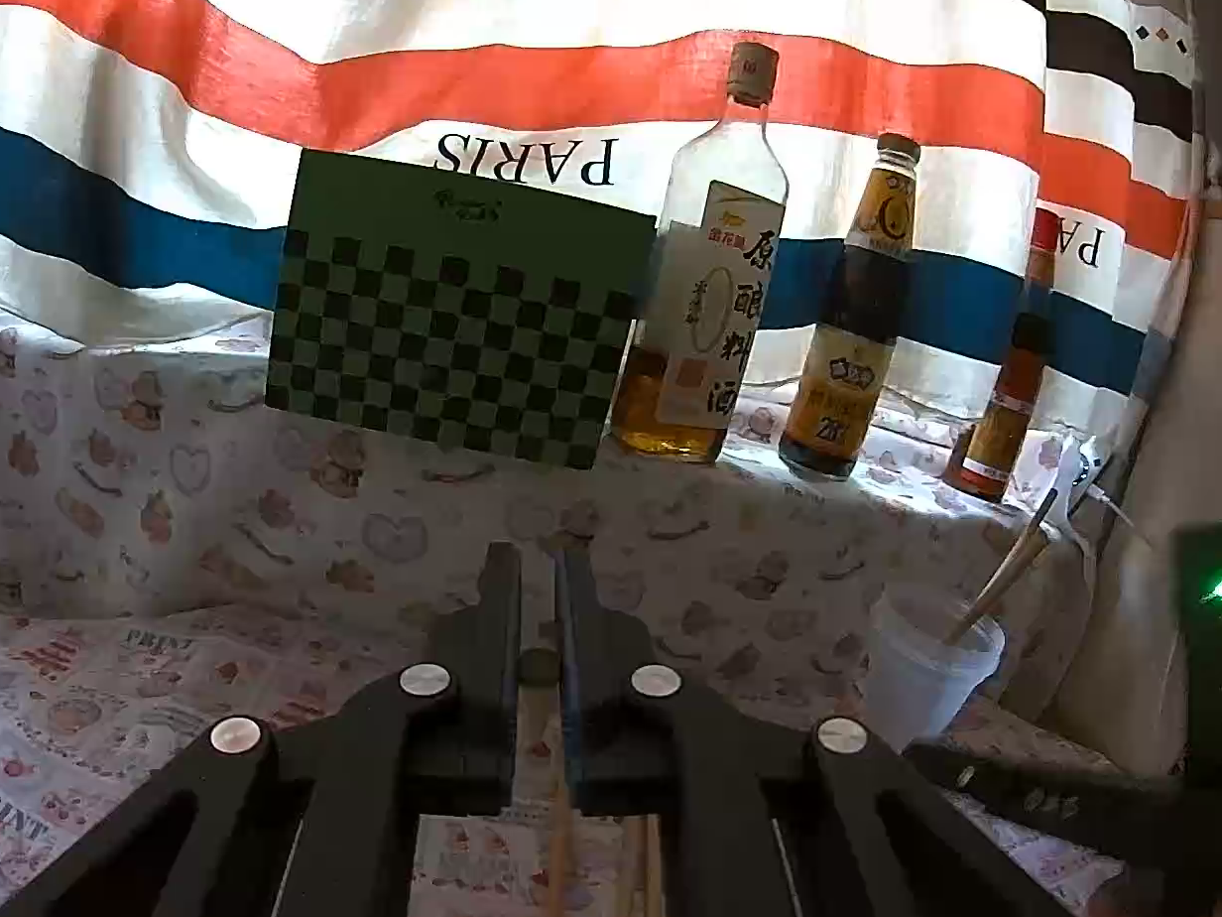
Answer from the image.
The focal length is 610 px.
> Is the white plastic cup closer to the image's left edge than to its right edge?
no
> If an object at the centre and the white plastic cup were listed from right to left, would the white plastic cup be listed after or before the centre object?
before
